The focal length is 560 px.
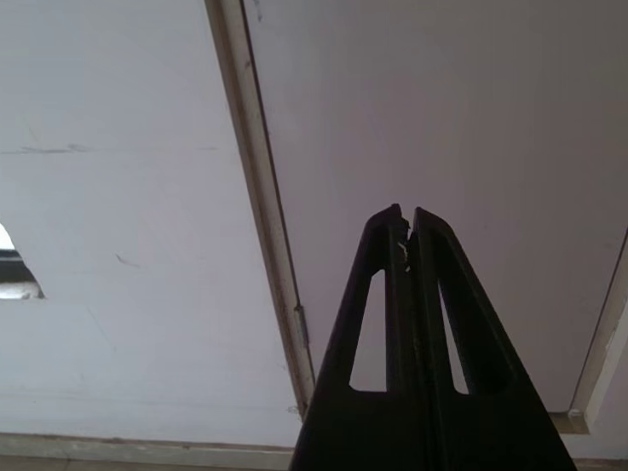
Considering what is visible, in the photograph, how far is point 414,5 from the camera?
24.36 inches

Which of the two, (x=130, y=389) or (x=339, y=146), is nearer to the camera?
(x=339, y=146)

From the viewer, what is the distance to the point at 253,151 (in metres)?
0.771

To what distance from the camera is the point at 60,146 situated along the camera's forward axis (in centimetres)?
77.2

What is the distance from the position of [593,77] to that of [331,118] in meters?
0.319

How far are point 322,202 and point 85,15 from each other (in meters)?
0.369

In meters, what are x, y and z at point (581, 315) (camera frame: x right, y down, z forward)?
(0.437, 0.131, 0.876)

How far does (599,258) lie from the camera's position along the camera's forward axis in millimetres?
797

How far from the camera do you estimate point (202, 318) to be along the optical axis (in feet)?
3.140

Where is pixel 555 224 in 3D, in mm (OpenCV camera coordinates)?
(344, -16, 772)

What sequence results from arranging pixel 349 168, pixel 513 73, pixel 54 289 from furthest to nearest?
pixel 54 289 > pixel 349 168 > pixel 513 73

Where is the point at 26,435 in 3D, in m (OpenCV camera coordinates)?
(-0.652, 0.457, 1.307)

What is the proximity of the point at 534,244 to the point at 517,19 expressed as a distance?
1.090 feet

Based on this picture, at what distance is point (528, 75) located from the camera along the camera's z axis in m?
0.647

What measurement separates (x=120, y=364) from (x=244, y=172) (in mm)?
532

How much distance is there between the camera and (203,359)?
3.384ft

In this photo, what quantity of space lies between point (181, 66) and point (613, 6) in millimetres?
490

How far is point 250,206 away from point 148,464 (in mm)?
798

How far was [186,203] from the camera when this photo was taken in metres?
0.806

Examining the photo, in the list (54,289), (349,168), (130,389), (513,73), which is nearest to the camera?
(513,73)

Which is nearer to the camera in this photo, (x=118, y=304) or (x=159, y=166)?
(x=159, y=166)

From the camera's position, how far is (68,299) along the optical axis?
972mm

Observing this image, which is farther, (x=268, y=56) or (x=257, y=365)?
(x=257, y=365)
